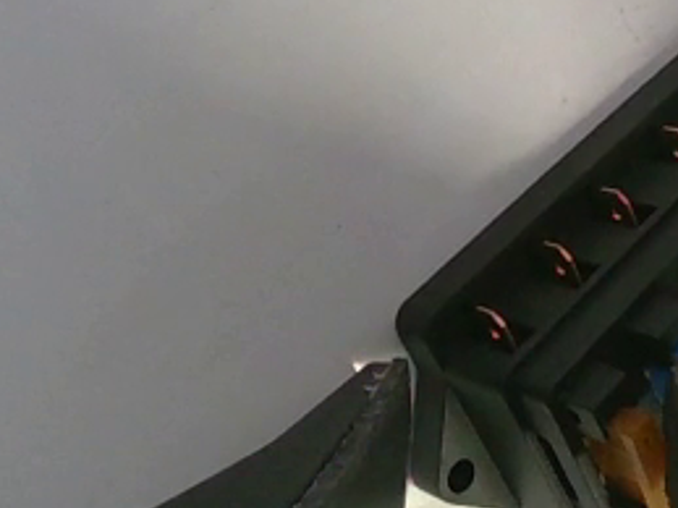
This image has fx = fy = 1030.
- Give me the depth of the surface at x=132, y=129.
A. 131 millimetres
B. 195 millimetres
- A. 131 millimetres
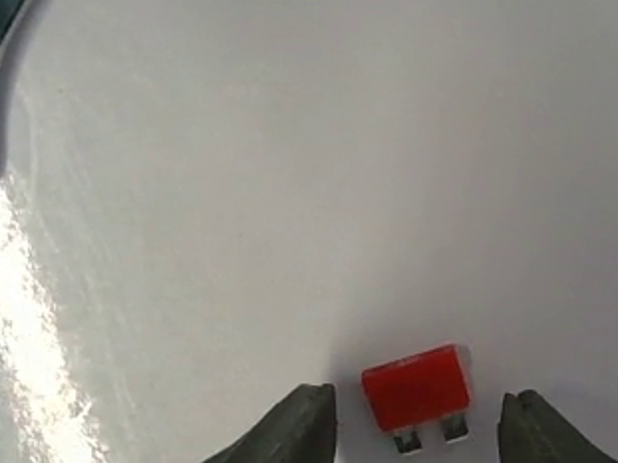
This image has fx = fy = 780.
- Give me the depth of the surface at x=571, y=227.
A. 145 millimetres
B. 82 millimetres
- A. 145 millimetres
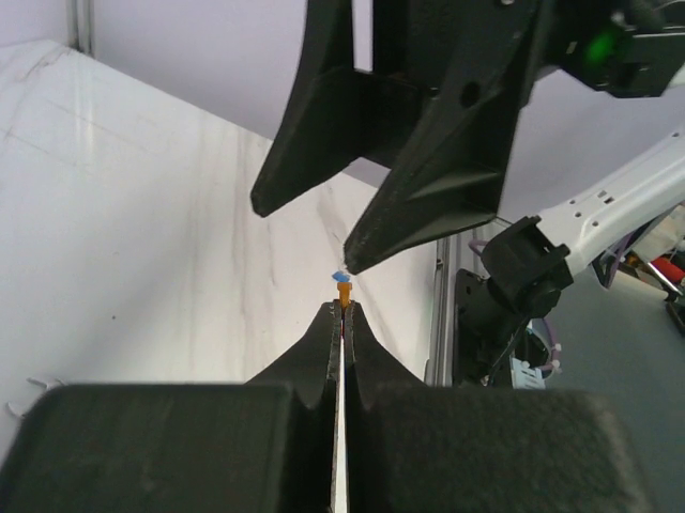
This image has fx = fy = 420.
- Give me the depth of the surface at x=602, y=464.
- 31 millimetres
